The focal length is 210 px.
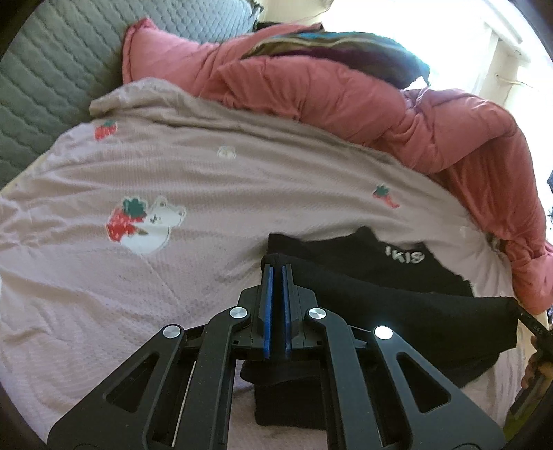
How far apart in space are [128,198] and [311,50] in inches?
20.28

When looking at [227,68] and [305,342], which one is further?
[227,68]

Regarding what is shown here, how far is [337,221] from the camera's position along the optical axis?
0.970 feet

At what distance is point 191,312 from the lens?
16.9 centimetres

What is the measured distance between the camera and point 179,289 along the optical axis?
17.9cm

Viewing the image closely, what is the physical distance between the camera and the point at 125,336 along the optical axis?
12.9cm

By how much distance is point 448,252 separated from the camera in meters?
0.333

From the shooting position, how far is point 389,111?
0.398 metres

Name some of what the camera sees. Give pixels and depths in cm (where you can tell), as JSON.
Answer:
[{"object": "bedsheet", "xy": [207, 180], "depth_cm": 28.2}, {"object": "black garment", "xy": [397, 297]}]

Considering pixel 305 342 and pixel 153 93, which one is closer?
pixel 305 342

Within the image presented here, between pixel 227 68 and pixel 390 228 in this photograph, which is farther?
pixel 227 68

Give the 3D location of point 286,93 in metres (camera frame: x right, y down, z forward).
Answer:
(0.022, -0.257, 0.375)

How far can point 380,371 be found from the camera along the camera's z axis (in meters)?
0.049

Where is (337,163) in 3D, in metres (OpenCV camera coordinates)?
(0.125, -0.117, 0.410)

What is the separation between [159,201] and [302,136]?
31.4 cm

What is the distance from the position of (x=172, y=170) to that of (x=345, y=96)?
384 millimetres

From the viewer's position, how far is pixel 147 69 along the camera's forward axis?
361 mm

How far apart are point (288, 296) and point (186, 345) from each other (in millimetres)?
49
